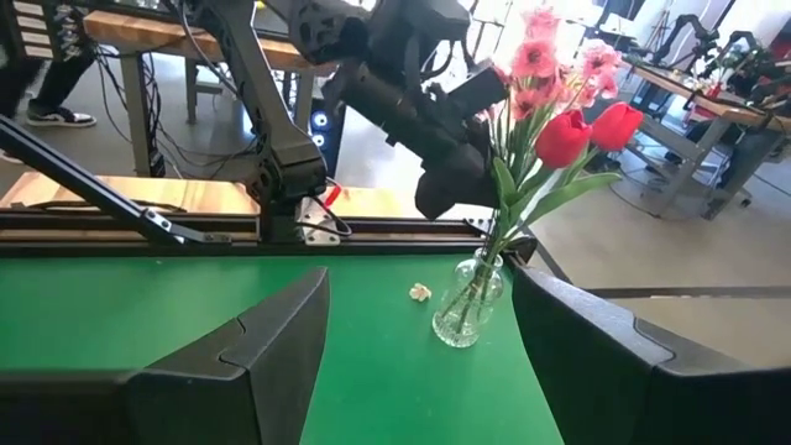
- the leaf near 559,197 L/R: Right
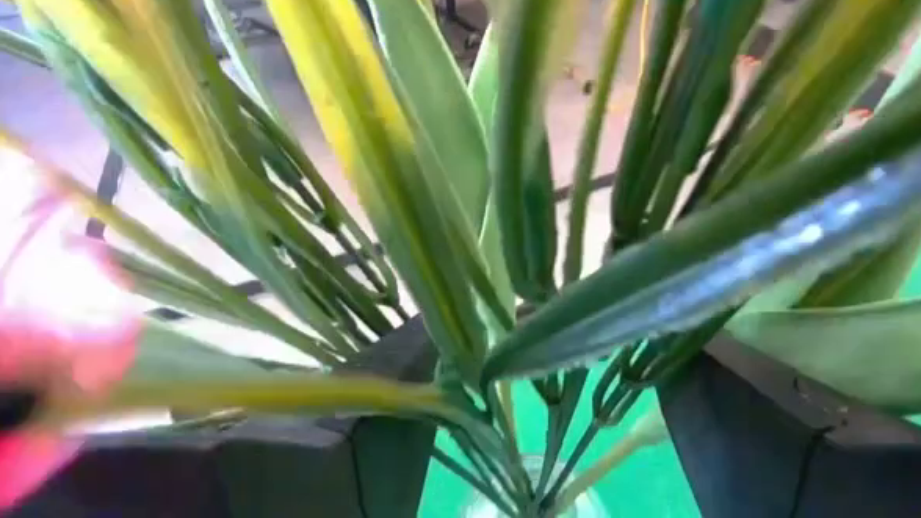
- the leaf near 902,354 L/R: Right
